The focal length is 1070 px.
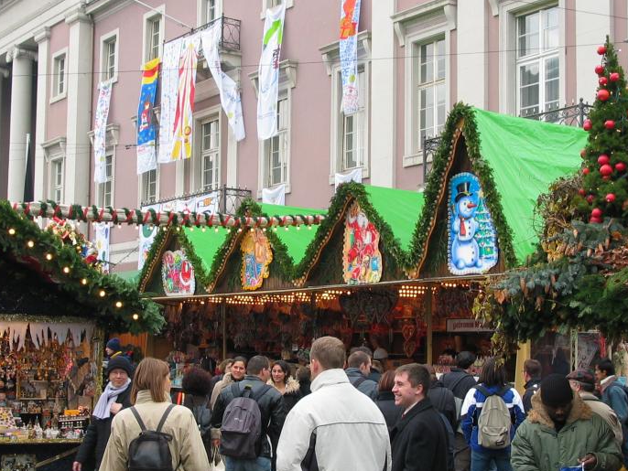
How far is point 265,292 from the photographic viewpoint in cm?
1800

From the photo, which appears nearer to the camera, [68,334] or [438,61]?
[68,334]

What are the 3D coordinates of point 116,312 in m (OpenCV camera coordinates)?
(-2.28, 0.89, 12.26)

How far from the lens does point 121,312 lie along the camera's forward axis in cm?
1230

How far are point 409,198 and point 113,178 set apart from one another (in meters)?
15.7

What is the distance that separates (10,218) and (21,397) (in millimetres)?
2558

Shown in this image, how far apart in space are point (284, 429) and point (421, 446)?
0.78m

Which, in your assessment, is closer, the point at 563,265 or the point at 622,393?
the point at 563,265

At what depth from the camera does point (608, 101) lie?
6690mm

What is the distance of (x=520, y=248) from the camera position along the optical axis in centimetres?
1304

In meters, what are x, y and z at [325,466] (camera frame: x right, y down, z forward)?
(0.06, 1.23, 5.64)

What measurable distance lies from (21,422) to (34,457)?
0.80 meters

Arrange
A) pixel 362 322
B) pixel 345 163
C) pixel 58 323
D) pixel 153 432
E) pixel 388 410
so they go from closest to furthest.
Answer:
pixel 153 432 → pixel 388 410 → pixel 58 323 → pixel 362 322 → pixel 345 163

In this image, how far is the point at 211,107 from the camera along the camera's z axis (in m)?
27.5

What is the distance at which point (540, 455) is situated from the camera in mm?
6234

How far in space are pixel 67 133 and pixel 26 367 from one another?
2132cm

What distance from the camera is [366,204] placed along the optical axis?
1555 centimetres

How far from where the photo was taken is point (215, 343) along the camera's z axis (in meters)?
22.1

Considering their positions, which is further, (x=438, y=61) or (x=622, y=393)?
(x=438, y=61)

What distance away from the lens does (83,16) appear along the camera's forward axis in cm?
3266

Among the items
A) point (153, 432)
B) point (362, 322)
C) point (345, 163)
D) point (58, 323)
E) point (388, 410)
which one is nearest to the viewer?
point (153, 432)

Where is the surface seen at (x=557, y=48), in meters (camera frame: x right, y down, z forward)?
(4.20, -3.21, 18.57)

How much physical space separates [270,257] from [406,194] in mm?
2496
